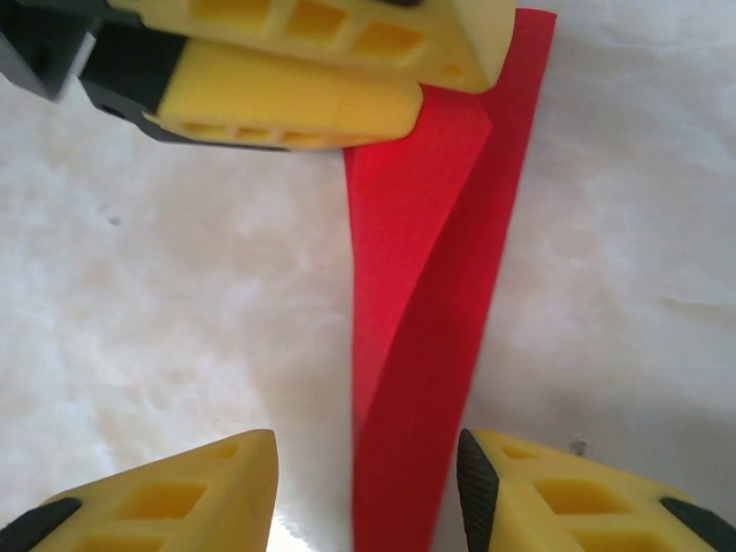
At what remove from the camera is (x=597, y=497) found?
68 mm

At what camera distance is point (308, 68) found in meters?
0.109

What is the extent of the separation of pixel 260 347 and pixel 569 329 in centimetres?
9.1

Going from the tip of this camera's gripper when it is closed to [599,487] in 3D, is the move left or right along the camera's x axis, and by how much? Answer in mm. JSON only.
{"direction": "right", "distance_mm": 34}

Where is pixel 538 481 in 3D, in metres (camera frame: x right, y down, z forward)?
(0.026, 0.031, 0.069)

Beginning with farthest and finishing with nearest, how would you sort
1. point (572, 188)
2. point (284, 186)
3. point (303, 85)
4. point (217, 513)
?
point (284, 186)
point (572, 188)
point (303, 85)
point (217, 513)

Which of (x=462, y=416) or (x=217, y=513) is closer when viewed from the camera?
(x=217, y=513)

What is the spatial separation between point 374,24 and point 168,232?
0.130 metres

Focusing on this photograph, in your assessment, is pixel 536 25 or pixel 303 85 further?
pixel 536 25

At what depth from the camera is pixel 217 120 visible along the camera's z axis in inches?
4.08

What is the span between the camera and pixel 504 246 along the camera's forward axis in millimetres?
130

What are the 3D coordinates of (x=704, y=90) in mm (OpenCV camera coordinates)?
(96, -54, 128)

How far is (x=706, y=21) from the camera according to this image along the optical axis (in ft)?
0.438

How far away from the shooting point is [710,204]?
118mm

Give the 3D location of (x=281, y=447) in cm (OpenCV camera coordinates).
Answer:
(-2.5, 4.9, 13.1)

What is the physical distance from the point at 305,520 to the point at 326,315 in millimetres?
58

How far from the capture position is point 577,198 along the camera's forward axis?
5.06 inches

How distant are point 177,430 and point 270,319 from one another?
4.6cm

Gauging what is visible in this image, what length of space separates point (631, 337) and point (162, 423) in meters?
0.140

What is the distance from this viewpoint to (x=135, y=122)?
10.8 centimetres

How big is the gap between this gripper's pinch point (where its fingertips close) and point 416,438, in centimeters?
2.6

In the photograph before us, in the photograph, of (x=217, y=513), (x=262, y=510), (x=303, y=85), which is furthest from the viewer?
(x=303, y=85)

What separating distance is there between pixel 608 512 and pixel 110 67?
123mm

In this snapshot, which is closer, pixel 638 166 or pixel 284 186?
pixel 638 166

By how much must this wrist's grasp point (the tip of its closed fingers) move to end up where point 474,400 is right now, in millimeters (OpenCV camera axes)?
(28, -3, 27)

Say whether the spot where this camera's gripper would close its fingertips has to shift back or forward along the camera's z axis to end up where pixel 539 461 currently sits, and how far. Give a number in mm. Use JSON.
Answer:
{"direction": "back", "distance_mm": 19}

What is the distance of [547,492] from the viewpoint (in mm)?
70
